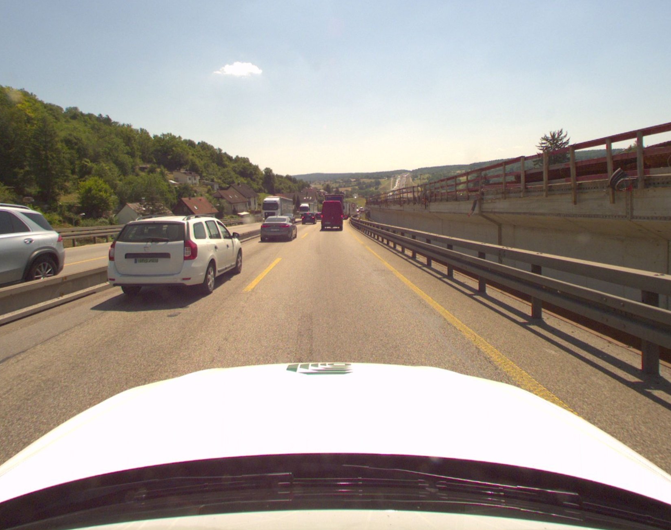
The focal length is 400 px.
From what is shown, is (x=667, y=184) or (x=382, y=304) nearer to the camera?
(x=382, y=304)

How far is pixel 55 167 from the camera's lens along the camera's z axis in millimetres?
74508

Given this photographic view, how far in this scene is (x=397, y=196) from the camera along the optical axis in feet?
144

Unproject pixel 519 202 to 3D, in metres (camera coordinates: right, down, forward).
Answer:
(7.93, -2.73, 17.43)

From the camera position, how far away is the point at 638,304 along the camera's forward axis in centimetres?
369

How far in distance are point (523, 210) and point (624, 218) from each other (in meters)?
5.43

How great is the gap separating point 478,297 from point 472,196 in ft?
53.9

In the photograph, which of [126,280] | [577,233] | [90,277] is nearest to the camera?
[126,280]

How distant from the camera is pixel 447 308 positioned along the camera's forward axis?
21.7 ft

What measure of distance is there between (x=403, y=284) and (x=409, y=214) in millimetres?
34056

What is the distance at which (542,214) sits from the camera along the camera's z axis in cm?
1585

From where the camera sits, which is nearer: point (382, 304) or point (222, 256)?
point (382, 304)

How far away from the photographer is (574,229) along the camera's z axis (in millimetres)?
15525

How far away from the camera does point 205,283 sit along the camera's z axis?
23.9 feet

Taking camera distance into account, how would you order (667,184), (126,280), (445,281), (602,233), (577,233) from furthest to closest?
(577,233) > (602,233) > (667,184) > (445,281) > (126,280)

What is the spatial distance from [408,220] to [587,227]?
30.5m

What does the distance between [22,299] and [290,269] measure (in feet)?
20.5

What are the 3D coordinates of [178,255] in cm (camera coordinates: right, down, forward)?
(-259, -16, 640)

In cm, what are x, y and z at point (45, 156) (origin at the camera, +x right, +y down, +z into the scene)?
(-5766, -2104, 7334)

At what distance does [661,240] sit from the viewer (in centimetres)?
1199

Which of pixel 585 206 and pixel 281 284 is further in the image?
pixel 585 206

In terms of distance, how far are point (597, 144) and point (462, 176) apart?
38.2 ft

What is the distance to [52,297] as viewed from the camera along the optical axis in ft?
21.6
